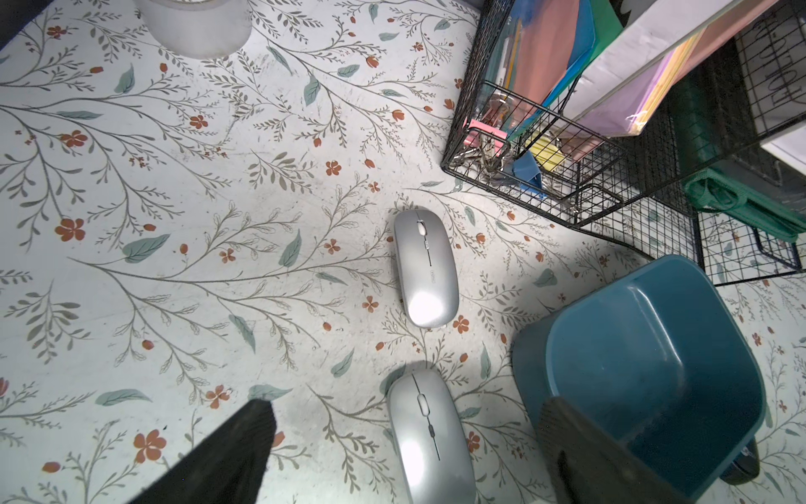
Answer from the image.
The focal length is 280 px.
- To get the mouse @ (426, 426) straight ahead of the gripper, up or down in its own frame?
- Down
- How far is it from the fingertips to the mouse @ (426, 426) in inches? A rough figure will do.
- Roughly 6 inches
